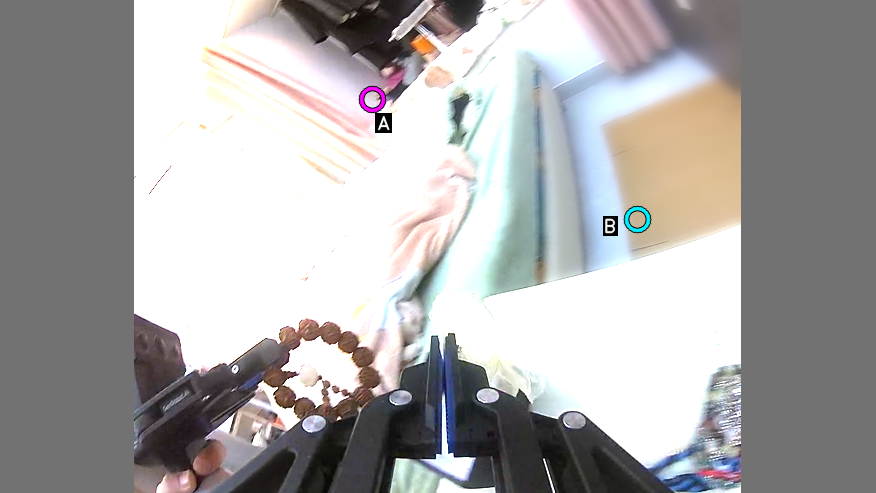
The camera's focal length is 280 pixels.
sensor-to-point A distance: 213.0 cm
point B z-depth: 68.8 cm
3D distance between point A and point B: 219.2 cm
